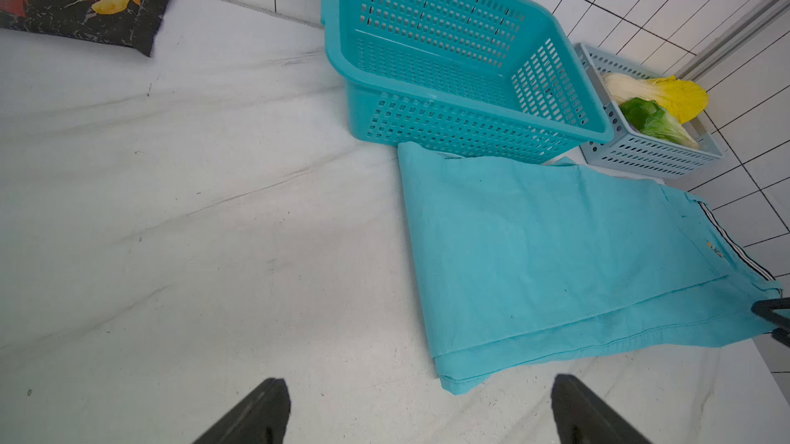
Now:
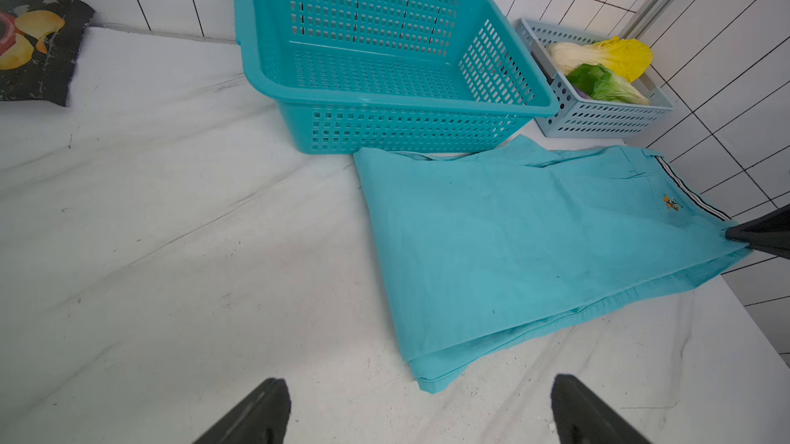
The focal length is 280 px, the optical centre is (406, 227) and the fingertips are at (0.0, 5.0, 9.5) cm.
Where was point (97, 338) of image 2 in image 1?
[151, 277]
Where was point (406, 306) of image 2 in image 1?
[439, 304]
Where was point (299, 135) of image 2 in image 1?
[358, 119]
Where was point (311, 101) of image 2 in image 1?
[381, 88]
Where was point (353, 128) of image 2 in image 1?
[411, 122]
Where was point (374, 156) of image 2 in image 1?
[414, 152]
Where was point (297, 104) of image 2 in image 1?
[366, 89]
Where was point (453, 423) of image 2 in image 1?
[469, 428]
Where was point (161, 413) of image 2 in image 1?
[200, 361]
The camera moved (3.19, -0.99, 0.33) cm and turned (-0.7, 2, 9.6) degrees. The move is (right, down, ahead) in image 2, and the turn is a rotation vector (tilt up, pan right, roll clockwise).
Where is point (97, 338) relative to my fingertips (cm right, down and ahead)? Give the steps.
Same point in image 1: (151, 277)
Lens distortion: small
Corrected for the turn = (151, 277) rotated by (0.7, -2, -9.6) degrees = (146, 319)
Parallax in x = 146 − 97 = 49 px
Pixels from centre = 146 − 406 = -260 px
Depth = (focal length × move right − pixels from centre × move ahead) / parallax = (280 × 3.19 − (-260) × 0.33) / 49 = (893.2 − (-85.8)) / 49 = 979 / 49 = 20.0 cm
Right of the camera ≈ -22.3 cm
Down from the camera ≈ 7.5 cm
Offset = (right, down, depth) − fingertips = (-22.3, 7.5, 20.0) − (0.0, 5.0, 9.5) = (-22.3, 2.5, 10.5) cm
Would closing now pinch that exact spot? no
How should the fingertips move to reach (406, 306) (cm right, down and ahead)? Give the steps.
Same point in image 1: (439, 304)
Lens distortion: small
Corrected for the turn = (439, 304) rotated by (0.7, -2, -9.6) degrees = (441, 294)
Parallax in x = 441 − 406 = 35 px
Pixels from centre = 441 − 406 = 35 px
Depth = (focal length × move right − pixels from centre × move ahead) / parallax = (280 × 3.19 − 35 × 0.33) / 35 = (893.2 − 11.55) / 35 = 881.65 / 35 = 25.2 cm
Right of the camera ≈ -0.1 cm
Down from the camera ≈ 6.7 cm
Offset = (right, down, depth) − fingertips = (-0.1, 6.7, 25.2) − (0.0, 5.0, 9.5) = (-0.1, 1.7, 15.7) cm
Would closing now pinch that exact spot? no
